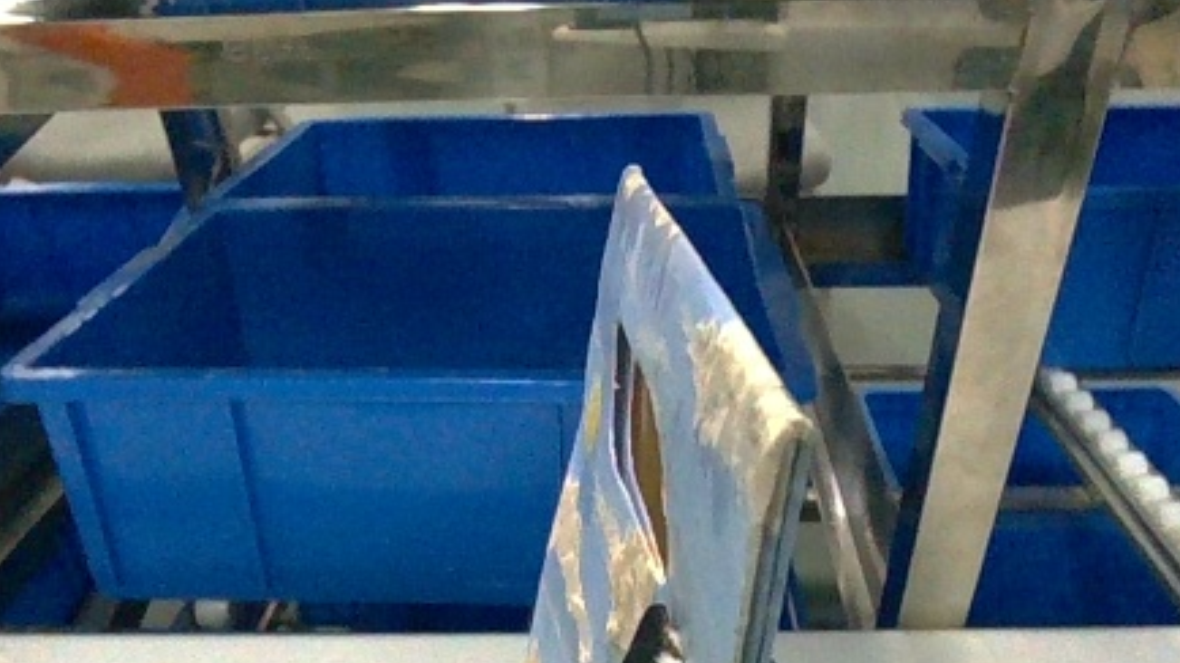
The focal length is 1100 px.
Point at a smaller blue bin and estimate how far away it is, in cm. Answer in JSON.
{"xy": [411, 156], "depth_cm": 126.3}
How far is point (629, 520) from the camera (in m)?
0.126
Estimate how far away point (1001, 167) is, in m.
0.426
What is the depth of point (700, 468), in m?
0.090
